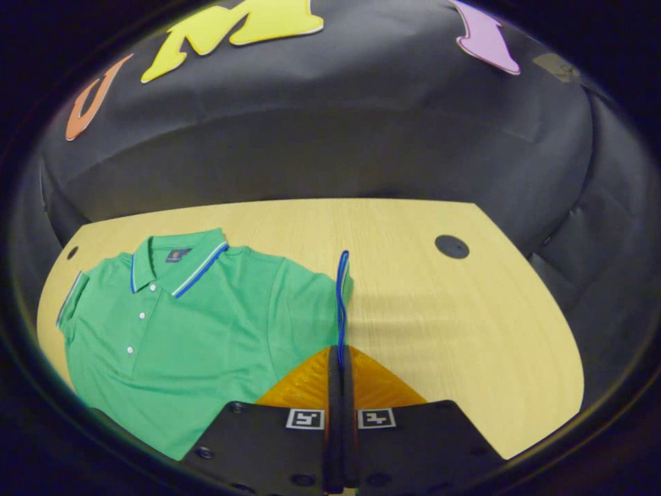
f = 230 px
[request] distance from camera to the spot at pixel (306, 126)? (Unit: cm) Round it. Answer in a sentence.
[reply] The photo places the spot at pixel (306, 126) at a depth of 29 centimetres.
[request] distance from camera to the worktop near (447, 310)? (Unit: cm) Round it. Answer in a sentence.
[reply] The photo places the worktop near (447, 310) at a depth of 20 centimetres.
[request] distance from camera to the shirt near (200, 324)? (Unit: cm) Round it. Answer in a sentence.
[reply] The photo places the shirt near (200, 324) at a depth of 18 centimetres.
[request] distance from camera to the spot at pixel (431, 311)? (Unit: cm) Round it. Answer in a sentence.
[reply] The photo places the spot at pixel (431, 311) at a depth of 20 centimetres.
[request] distance from camera to the spot at pixel (232, 117)? (Unit: cm) Round it. Answer in a sentence.
[reply] The photo places the spot at pixel (232, 117) at a depth of 26 centimetres.
